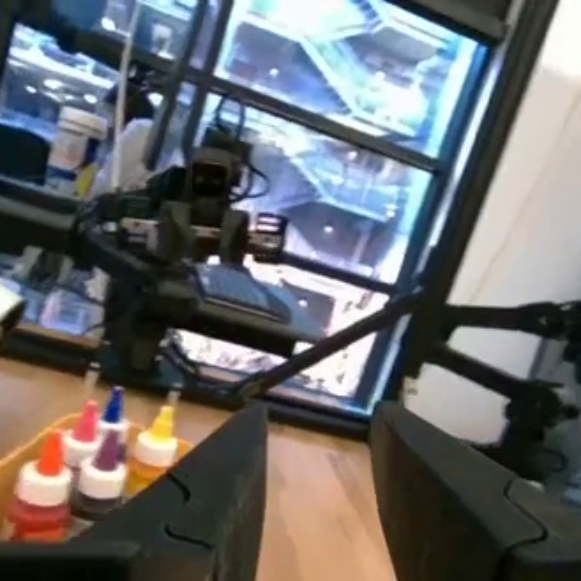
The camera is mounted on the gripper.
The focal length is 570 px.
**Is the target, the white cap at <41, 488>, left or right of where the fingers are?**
left

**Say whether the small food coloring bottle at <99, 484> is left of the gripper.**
yes

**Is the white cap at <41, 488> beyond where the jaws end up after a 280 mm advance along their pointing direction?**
no

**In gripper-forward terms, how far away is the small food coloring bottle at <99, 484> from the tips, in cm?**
18.8 cm

